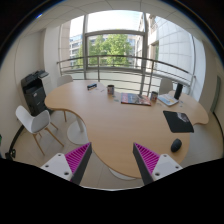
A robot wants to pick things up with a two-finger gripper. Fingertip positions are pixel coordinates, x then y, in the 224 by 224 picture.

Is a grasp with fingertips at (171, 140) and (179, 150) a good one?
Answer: Yes

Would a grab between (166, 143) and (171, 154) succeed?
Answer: No

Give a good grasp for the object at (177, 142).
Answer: [[171, 141], [179, 150]]

